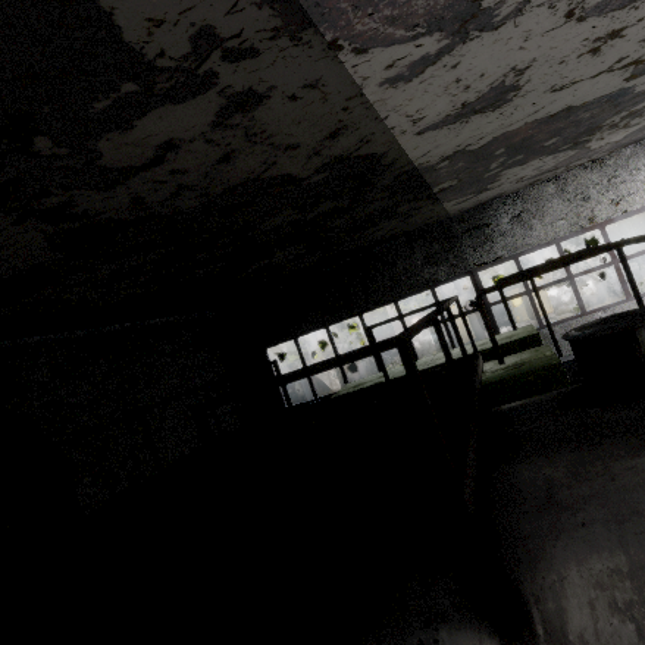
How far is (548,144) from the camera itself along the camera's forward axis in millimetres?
9161

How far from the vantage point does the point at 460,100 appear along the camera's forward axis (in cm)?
536

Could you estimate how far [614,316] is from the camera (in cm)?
359

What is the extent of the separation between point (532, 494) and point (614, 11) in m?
4.75

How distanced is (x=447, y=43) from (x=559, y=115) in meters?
4.48

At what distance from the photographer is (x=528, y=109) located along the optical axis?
6500mm

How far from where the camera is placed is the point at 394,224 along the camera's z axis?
12.3 metres

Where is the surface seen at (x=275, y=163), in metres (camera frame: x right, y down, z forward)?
(-0.53, -1.89, 5.48)

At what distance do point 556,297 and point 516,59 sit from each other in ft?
109

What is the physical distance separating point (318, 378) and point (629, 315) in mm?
20534

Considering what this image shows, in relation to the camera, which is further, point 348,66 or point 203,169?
point 203,169

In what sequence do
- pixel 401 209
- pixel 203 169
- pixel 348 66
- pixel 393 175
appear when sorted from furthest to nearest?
pixel 401 209 > pixel 393 175 > pixel 203 169 > pixel 348 66

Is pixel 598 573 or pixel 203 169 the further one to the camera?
pixel 203 169

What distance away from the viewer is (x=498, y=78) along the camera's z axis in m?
5.08

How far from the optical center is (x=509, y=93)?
563 cm

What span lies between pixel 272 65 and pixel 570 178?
42.1 feet

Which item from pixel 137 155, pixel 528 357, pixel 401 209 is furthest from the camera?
pixel 401 209

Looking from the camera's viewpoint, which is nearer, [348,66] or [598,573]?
[598,573]

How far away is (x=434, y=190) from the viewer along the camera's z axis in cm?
980

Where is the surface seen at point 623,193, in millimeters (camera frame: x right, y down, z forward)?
(8874, -3834, 12910)

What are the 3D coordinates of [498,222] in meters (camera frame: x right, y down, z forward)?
(5.58, -3.19, 14.20)

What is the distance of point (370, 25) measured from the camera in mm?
3387

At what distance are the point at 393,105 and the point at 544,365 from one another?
17.6 feet
